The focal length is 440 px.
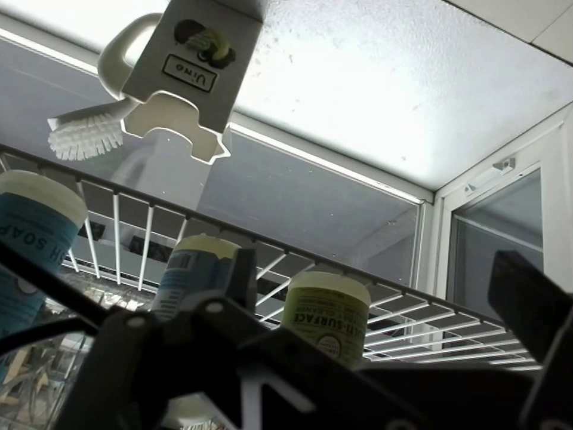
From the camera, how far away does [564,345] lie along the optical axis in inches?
3.63

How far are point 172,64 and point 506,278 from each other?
43.6 cm

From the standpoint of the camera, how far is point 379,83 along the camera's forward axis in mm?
602

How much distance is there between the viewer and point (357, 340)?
0.324m

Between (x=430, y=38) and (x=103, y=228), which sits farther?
(x=430, y=38)

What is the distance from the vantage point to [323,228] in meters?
0.821

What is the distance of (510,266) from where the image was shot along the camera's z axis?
146mm

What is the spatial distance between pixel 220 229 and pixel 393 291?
0.147 m

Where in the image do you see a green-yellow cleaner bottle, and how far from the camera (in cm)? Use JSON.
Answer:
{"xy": [327, 310], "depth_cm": 32.2}

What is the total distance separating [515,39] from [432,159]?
250mm

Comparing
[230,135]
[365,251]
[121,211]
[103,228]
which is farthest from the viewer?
[365,251]

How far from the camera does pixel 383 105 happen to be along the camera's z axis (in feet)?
2.092

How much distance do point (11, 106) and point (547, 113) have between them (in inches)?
32.32

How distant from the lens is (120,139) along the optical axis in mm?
451

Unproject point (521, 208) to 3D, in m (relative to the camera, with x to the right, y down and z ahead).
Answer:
(0.335, -0.010, 0.624)

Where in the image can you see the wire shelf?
(440, 322)

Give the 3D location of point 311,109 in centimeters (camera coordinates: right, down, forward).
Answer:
(3.9, -16.4, 68.1)

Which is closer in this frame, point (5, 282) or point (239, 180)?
point (5, 282)

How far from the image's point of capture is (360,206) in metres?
0.811
